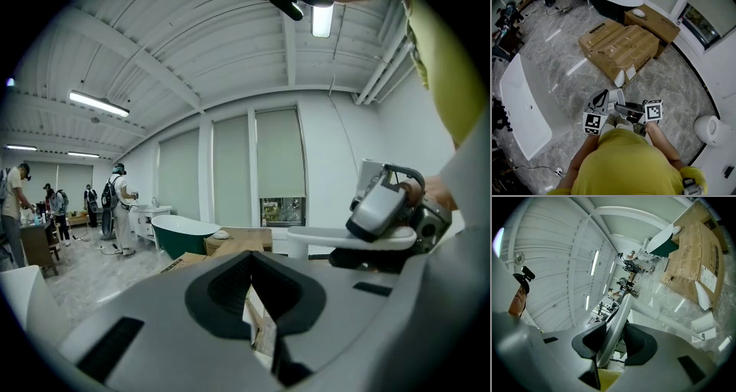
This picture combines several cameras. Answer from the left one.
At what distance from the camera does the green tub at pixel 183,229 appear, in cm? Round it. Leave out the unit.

182

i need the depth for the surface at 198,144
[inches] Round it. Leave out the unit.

87

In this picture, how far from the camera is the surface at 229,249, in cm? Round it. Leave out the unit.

74

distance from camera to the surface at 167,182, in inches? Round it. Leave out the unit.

97

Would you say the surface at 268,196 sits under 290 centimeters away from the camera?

Yes.

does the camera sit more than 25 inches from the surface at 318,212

Yes.

